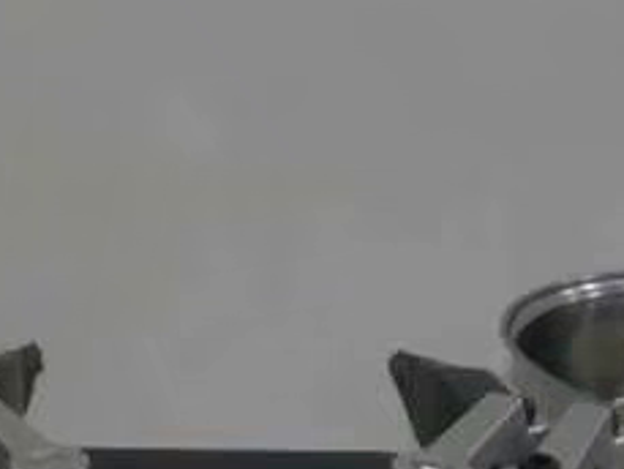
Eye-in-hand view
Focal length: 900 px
Answer this for the image: the spot at 619,369 closer to the camera than the spot at 262,295? Write 1 for yes and 0 for no. 1
Judge whether the spot at 121,132 lies more than 380 mm away from the camera. Write 1 for yes and 0 for no. 1
What is the distance between the camera and the spot at 431,244? I need it in mm. 698 mm
Tell me the distance from the camera to the spot at 140,355. I need it in mm. 700 mm
More than 400 mm between the camera and the spot at 72,394? Write 1 for yes and 0 for no. 1
If I'm looking through this camera, how far away is the spot at 273,282? I need it in mm. 695 mm
